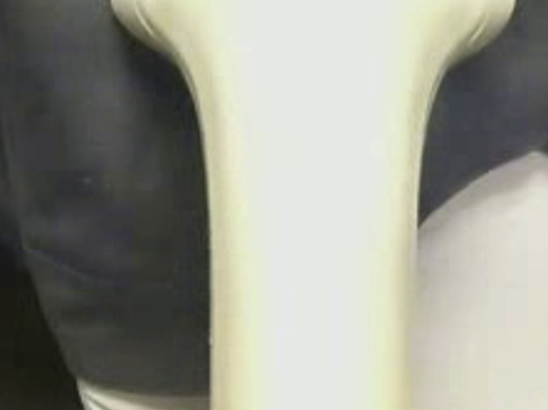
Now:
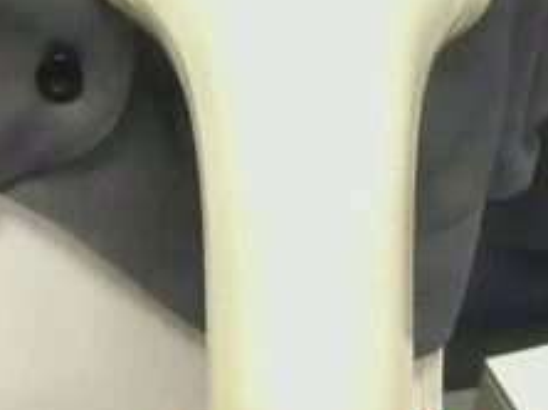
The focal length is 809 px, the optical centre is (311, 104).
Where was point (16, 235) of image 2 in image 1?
[544, 193]
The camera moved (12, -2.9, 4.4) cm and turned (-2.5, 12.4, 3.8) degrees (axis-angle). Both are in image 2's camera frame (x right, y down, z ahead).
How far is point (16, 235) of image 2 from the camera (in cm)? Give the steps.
Match in image 1: (544, 193)
Lens distortion: too large to triangulate
Estimated depth ≈ 25.0 cm
